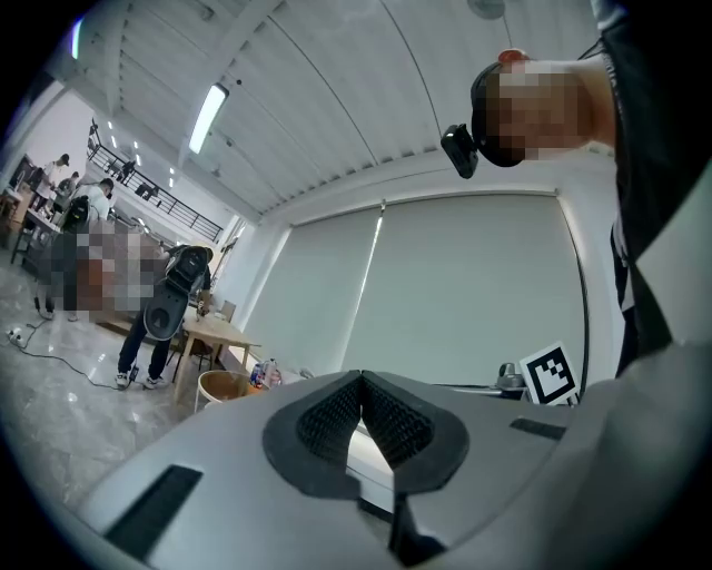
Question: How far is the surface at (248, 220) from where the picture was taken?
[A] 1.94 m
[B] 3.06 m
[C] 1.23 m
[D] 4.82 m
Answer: [B] 3.06 m

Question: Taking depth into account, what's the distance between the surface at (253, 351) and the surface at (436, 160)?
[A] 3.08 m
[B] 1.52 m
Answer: [A] 3.08 m

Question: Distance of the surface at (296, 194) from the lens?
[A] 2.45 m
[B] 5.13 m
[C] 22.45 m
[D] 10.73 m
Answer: [A] 2.45 m

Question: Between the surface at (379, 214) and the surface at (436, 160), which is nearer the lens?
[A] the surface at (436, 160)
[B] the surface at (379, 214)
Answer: [A] the surface at (436, 160)

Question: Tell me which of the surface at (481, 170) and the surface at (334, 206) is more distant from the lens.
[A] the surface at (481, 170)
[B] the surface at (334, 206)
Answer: [B] the surface at (334, 206)

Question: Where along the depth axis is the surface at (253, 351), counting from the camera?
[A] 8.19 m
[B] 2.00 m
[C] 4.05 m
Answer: [B] 2.00 m

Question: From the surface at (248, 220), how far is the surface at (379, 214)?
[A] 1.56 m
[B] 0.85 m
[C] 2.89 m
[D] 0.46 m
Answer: [C] 2.89 m

